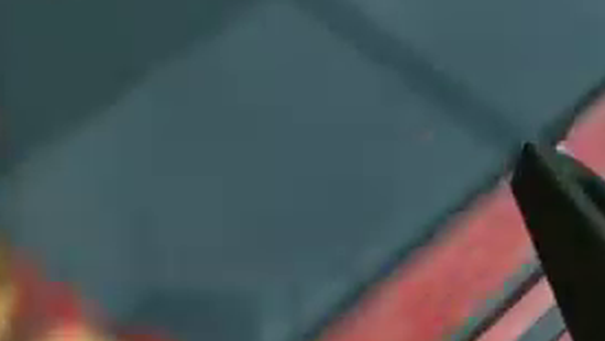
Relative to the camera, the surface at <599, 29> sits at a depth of 336 mm.
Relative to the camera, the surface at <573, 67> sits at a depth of 324 mm.
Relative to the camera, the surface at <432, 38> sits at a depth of 336 mm.
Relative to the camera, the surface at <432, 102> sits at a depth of 317 mm.
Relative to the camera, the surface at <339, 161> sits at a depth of 300 mm.
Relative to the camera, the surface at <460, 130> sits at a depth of 308 mm.
